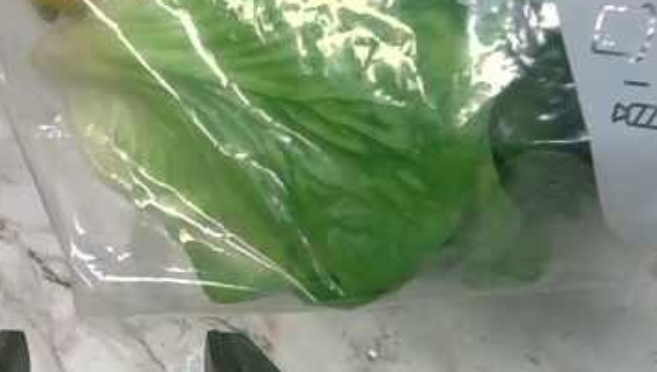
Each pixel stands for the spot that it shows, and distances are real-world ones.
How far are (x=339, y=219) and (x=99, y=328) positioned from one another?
16.9 cm

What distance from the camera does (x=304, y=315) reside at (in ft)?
0.924

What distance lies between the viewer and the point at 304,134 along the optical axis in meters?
0.183

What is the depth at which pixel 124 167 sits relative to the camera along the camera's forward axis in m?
0.210

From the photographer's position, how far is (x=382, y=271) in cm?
18.6

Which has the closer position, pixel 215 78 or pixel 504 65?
pixel 504 65

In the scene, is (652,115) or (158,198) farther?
(158,198)

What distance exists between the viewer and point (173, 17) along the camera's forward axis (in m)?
0.197

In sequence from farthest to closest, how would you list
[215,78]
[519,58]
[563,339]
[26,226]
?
[26,226] > [563,339] > [215,78] > [519,58]

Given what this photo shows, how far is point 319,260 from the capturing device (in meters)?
0.186

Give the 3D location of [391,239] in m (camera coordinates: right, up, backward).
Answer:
(0.013, -0.012, -0.184)

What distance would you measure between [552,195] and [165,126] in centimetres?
9.1

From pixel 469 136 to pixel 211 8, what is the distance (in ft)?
0.219

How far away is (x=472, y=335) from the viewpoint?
259mm

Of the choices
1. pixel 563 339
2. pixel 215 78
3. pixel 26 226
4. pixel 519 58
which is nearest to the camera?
pixel 519 58

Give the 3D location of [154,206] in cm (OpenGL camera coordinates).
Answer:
(-4.5, -0.5, -20.5)

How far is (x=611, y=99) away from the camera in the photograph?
0.560ft

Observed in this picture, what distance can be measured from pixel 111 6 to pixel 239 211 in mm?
65

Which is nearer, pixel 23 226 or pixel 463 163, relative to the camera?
pixel 463 163

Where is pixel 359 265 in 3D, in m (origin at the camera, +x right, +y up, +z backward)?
(0.006, -0.018, -0.186)

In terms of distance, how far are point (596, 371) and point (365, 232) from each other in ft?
0.328

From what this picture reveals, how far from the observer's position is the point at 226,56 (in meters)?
0.190

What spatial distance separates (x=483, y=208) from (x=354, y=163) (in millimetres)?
29
